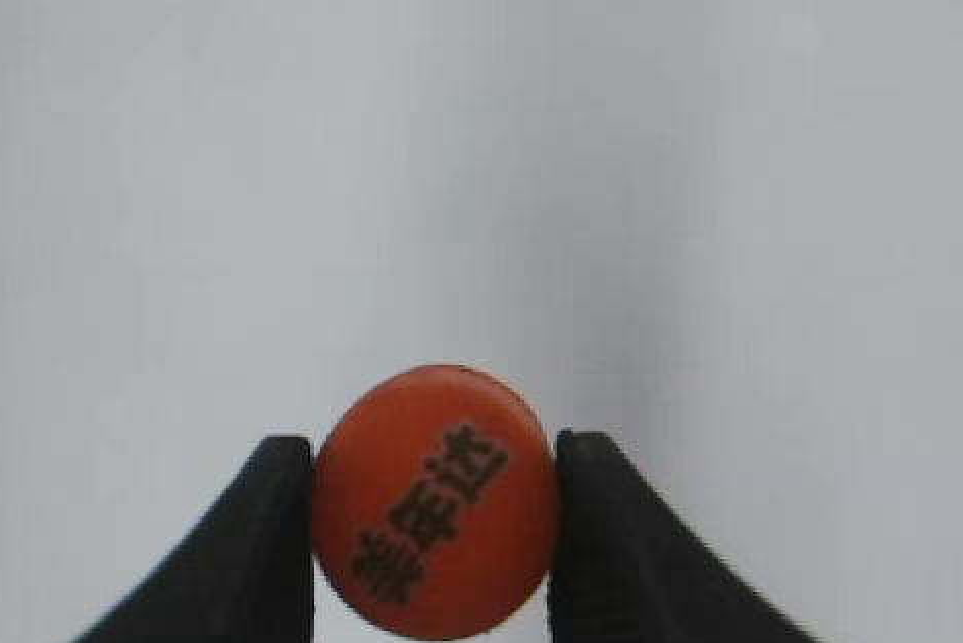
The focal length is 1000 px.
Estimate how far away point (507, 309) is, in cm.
44.1
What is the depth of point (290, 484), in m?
0.104
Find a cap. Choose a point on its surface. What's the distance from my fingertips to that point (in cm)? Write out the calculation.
Where the fingertips would meet: at (438, 512), depth ~ 12.1 cm
Cap: at (433, 501), depth ~ 11.0 cm
Ahead = object depth - fingertip depth = 11.0 - 12.1 = -1.1 cm
Right of the fingertips ~ 0.0 cm
Down from the fingertips ~ -0.4 cm
Total distance = sqrt(ahead**2 + right**2 + down**2) = sqrt((-1.1)**2 + 0.0**2 + (-0.4)**2) = 1.2 cm
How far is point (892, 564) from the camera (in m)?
0.427
